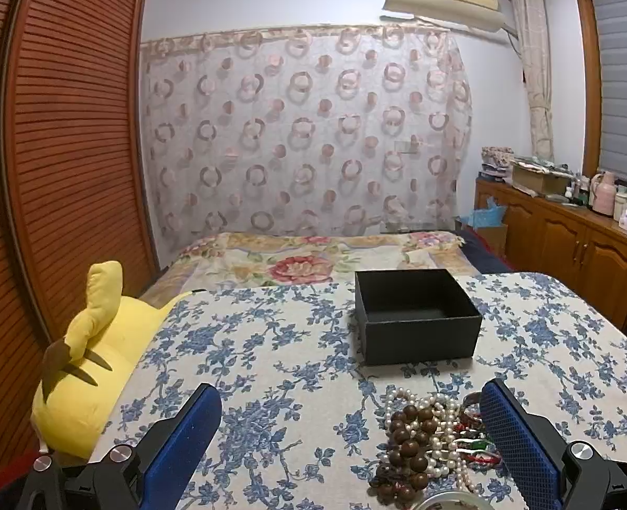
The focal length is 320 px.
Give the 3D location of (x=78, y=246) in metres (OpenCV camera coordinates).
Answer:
(-0.711, -0.049, 0.783)

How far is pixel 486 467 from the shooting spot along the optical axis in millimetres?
190

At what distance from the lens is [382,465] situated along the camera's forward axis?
0.654ft

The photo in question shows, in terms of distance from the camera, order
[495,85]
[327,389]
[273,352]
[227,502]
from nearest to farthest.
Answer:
[227,502]
[327,389]
[273,352]
[495,85]

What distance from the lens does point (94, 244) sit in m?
0.872

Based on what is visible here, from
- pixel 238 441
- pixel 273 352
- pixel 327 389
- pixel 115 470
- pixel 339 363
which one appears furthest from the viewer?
pixel 273 352

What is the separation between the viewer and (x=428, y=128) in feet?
6.743

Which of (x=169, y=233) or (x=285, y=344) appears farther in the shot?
(x=169, y=233)

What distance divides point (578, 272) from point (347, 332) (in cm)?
150.7

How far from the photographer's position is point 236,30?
5.846 feet

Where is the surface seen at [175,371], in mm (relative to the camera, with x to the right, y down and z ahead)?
(-165, 129, 335)

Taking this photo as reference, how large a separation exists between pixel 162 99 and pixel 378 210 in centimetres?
176.5

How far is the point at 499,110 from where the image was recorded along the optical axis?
6.585 ft

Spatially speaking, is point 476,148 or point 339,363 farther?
point 476,148

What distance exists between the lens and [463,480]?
183 millimetres

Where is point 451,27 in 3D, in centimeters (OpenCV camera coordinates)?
(92.6, -172.9, 178.4)

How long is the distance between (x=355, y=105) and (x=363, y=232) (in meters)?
0.917

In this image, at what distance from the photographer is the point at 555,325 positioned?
36.0 cm

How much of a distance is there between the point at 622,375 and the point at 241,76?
2325 millimetres

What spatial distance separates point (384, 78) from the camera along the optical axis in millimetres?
1950

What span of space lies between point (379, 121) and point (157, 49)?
1699mm

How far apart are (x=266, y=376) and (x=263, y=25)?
89.47 inches

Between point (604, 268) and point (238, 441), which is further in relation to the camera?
point (604, 268)
